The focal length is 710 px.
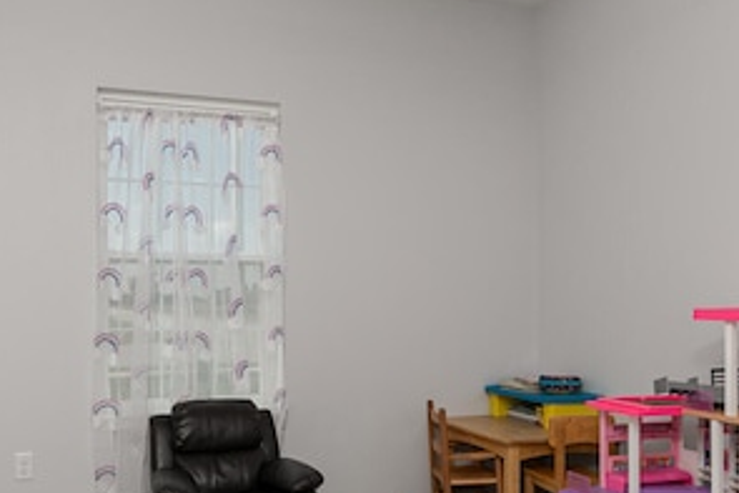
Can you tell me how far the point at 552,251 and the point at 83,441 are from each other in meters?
2.87

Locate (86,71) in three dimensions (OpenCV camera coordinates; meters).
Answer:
(-1.41, -0.86, 3.44)

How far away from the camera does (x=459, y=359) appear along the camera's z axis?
14.0 ft

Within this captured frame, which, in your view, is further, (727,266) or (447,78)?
(447,78)

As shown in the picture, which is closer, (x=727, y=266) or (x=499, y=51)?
(x=727, y=266)

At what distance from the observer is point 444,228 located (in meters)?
4.30

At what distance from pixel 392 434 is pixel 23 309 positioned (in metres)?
2.10

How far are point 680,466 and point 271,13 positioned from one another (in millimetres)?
2982

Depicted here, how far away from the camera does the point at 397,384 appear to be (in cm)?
407

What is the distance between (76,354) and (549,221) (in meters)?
2.83

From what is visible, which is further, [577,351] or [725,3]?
[577,351]

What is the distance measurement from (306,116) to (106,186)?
1.16 meters

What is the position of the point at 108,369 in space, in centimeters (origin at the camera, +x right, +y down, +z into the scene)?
(-128, 60, 331)

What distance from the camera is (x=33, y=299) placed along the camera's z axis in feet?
10.6

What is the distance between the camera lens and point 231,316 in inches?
143

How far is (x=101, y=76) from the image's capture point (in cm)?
347

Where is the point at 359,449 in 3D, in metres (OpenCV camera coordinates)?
(-0.07, 1.14, 3.92)

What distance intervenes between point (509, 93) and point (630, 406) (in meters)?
2.18

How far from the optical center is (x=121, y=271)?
11.2 ft

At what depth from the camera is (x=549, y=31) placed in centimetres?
456

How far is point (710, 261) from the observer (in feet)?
11.4
